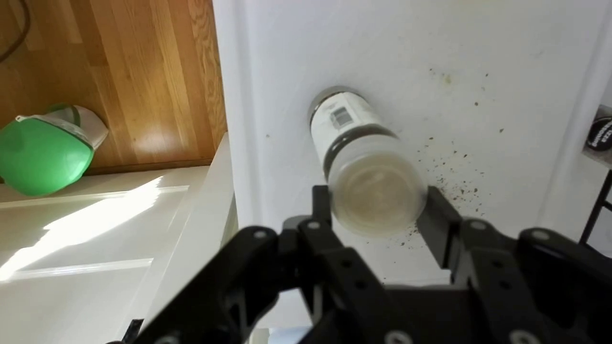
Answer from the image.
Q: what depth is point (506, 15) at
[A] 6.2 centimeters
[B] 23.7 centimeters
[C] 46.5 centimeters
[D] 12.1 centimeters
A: B
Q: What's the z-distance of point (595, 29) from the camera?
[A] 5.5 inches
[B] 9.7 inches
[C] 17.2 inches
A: B
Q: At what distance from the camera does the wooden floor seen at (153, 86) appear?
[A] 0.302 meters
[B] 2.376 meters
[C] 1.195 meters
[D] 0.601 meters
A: C
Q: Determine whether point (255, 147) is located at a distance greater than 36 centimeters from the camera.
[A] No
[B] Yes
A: A
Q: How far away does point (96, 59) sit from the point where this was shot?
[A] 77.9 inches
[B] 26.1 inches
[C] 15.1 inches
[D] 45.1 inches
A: D
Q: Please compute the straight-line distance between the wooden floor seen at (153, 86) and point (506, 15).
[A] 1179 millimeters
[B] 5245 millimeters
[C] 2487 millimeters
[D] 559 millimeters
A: A
